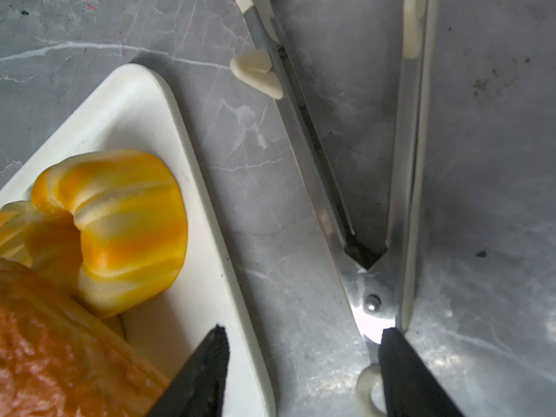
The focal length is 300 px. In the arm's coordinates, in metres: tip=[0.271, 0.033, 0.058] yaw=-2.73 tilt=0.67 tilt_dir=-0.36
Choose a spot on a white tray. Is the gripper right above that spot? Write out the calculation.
White tray: pixel (129, 116)
Where the gripper would land: (349, 288)
Gap right in the picture ≈ -0.147 m
Gap up in the picture ≈ 0.083 m
Picture right, in the arm's axes = (cos(yaw), sin(yaw)) = (cos(-2.73), sin(-2.73)) = (-0.916, -0.400)
Picture up, in the arm's axes = (-sin(yaw), cos(yaw)) = (0.400, -0.916)
Move = gap right · picture right + gap up · picture up = -0.147 · (-0.916, -0.400) + 0.083 · (0.400, -0.916) = (0.168, -0.017) m
New position = tip + move = (0.271, 0.033) + (0.168, -0.017) = (0.439, 0.016) m
Length of the move = √(0.168² + (-0.017)²) = 0.169 m
Lined up (within 0.02 m)? 0.169 ≥ 0.02, so no
